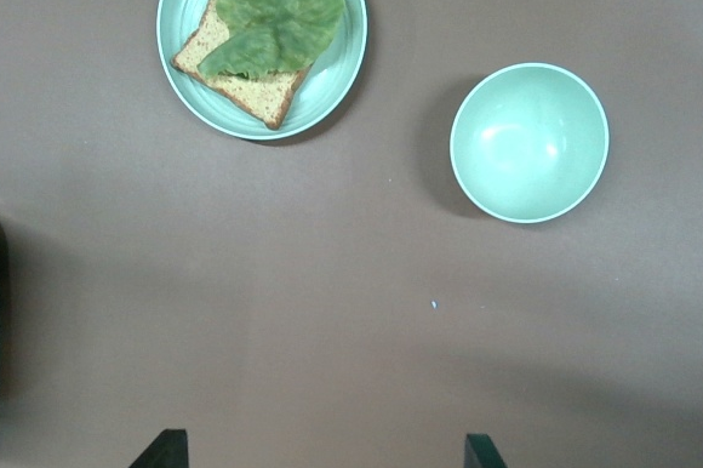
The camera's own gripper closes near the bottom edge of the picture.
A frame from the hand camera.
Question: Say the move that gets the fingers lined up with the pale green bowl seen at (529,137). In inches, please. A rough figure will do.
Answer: right: 7 and up: 7

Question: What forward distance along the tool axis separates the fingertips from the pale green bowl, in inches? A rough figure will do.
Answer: 12

